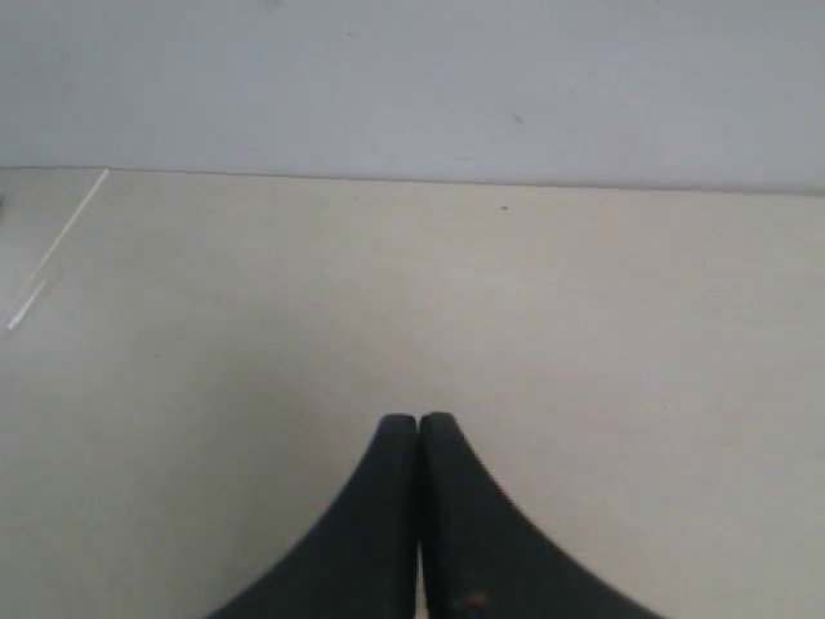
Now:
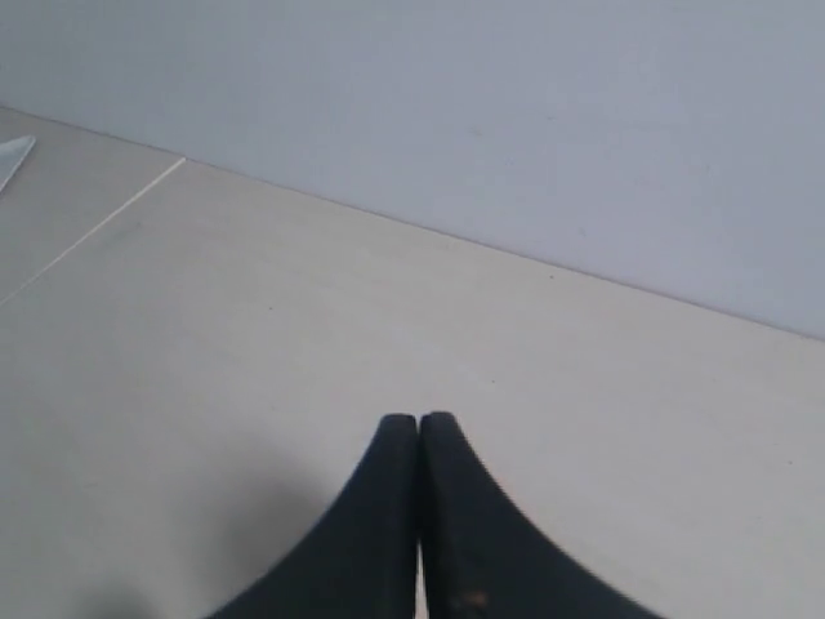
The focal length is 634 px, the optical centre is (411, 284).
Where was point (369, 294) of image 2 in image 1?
[257, 309]
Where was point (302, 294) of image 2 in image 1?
[187, 329]
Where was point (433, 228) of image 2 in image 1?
[334, 181]
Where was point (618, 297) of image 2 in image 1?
[600, 219]
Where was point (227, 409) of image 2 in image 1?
[95, 530]
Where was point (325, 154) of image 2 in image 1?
[172, 122]
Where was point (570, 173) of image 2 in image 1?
[413, 21]
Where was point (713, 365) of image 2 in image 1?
[801, 322]
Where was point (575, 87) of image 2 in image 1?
out of view
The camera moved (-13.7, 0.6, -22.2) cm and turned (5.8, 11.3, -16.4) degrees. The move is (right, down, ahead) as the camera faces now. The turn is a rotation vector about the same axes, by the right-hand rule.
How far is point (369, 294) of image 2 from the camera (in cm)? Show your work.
Same point in image 1: (257, 309)
Lens distortion: small
Corrected for the turn = (257, 309) rotated by (-5.8, -11.3, 16.4) degrees = (106, 310)
Shift in x = 106 - 369 = -263 px
Pixels from centre = 106 - 411 = -305 px
Depth = (focal length * move right - pixels from centre * move ahead) / shift = (634 * (-13.7) - (-305) * (-22.2)) / (-263) = (-8685.8 - 6771) / (-263) = -15456.8 / (-263) = 58.8 cm
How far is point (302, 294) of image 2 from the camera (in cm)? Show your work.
Same point in image 1: (187, 329)
Lens distortion: small
Corrected for the turn = (187, 329) rotated by (-5.8, -11.3, 16.4) degrees = (19, 310)
Shift in x = 19 - 302 = -283 px
Pixels from centre = 19 - 411 = -392 px
Depth = (focal length * move right - pixels from centre * move ahead) / shift = (634 * (-13.7) - (-392) * (-22.2)) / (-283) = (-8685.8 - 8702.4) / (-283) = -17388.2 / (-283) = 61.4 cm
